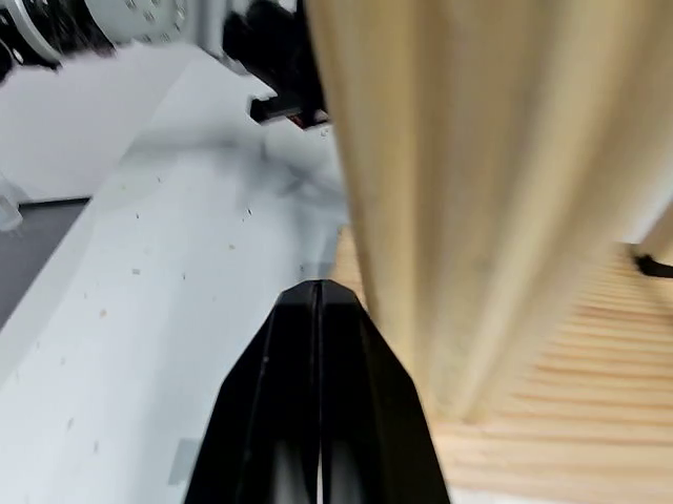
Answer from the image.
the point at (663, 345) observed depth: 0.177 metres
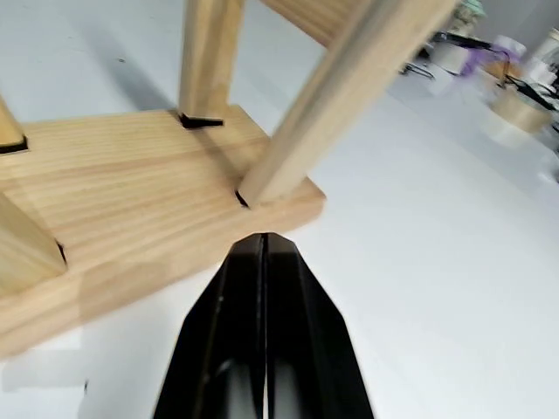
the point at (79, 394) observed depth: 0.117 metres
